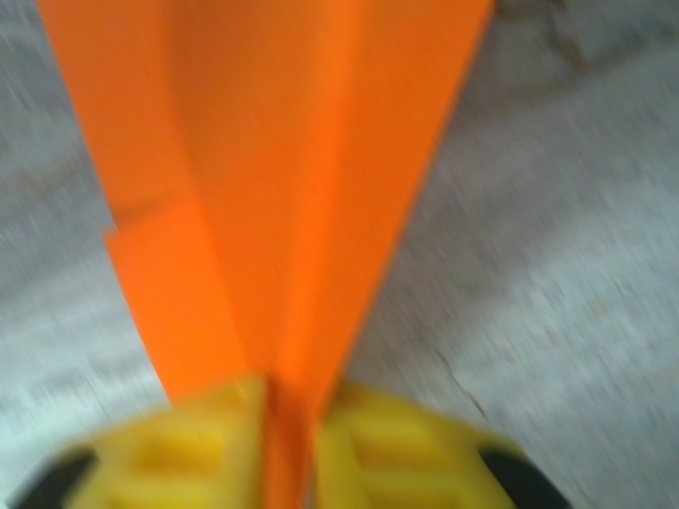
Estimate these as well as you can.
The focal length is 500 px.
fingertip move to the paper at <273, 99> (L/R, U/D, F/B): left: 0.003 meters, up: 0.048 meters, forward: 0.035 meters
